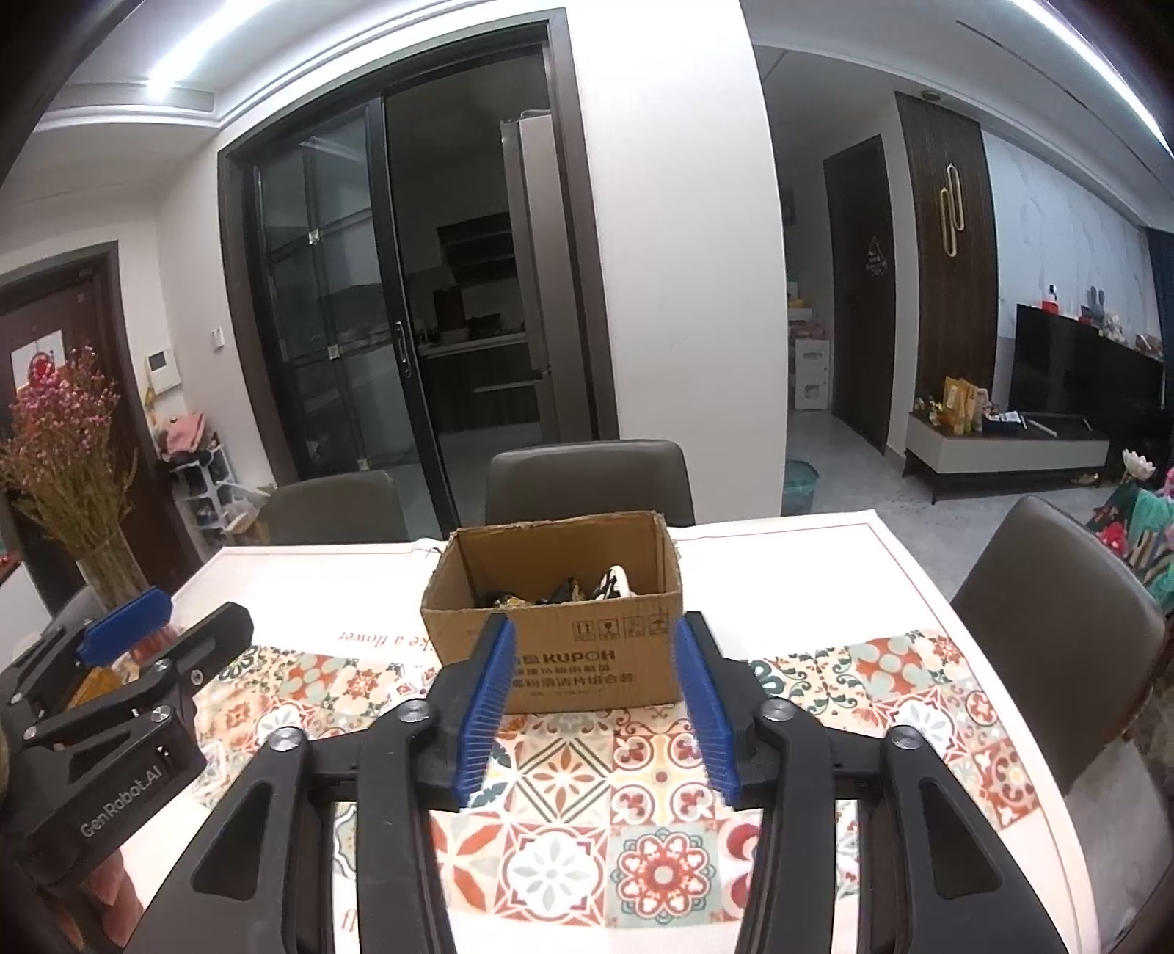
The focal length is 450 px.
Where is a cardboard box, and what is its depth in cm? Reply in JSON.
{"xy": [596, 654], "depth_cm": 38.6}
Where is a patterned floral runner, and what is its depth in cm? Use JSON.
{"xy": [593, 823], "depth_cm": 32.1}
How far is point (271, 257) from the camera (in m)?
1.33
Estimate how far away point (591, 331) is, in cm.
136.4
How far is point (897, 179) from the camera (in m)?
1.60
